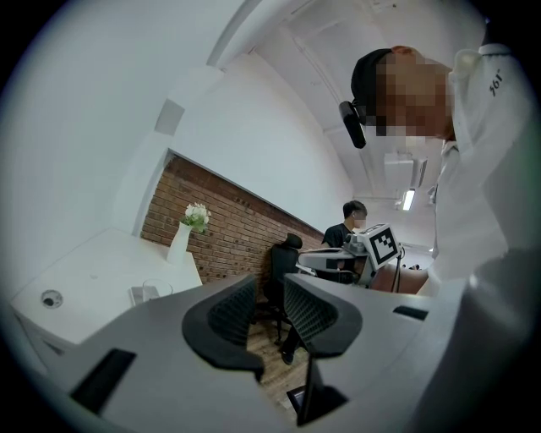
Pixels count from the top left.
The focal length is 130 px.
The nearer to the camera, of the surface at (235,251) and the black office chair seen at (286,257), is the surface at (235,251).
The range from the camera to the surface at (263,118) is 1.17 meters.
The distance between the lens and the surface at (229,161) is 1.03 meters.
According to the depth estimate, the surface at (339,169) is 2.58 meters from the camera.
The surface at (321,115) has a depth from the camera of 1.75 meters.
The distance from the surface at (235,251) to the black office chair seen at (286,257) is 0.74 meters.
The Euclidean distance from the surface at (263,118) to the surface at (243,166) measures 0.60 meters.
